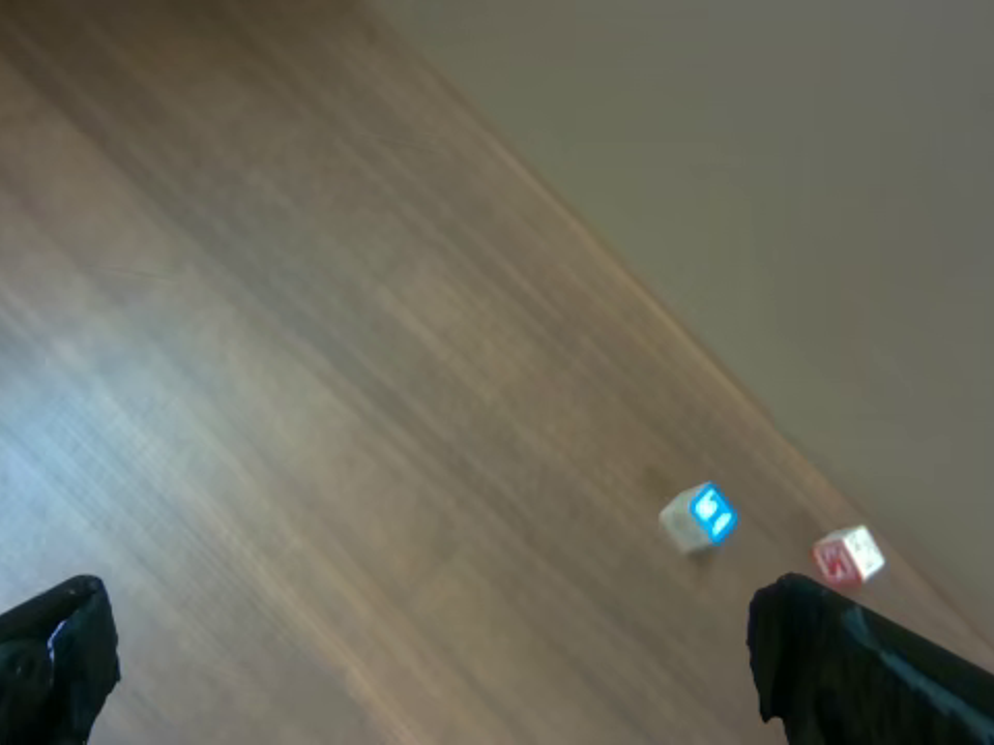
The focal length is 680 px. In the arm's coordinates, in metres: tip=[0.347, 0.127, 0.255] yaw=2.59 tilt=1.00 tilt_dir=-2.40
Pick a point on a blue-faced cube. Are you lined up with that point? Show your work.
Blue-faced cube: at (698, 518)
Going straight down, the gripper lands at: (223, 690)
Offset right in the picture ≈ 0.279 m
Offset up in the picture ≈ 0.107 m
Picture right, in the arm's axes = (cos(yaw), sin(yaw)) = (cos(2.59), sin(2.59)) = (-0.852, 0.524)
Picture up, in the arm's axes = (-sin(yaw), cos(yaw)) = (-0.524, -0.852)
Move = offset right × picture right + offset up × picture up = 0.279 × (-0.852, 0.524) + 0.107 × (-0.524, -0.852) = (-0.294, 0.055) m
New position = tip + move = (0.347, 0.127) + (-0.294, 0.055) = (0.053, 0.182) m
Length of the move = √((-0.294)² + 0.055²) = 0.299 m
Lined up (within 0.02 m)? 0.299 ≥ 0.02, so no
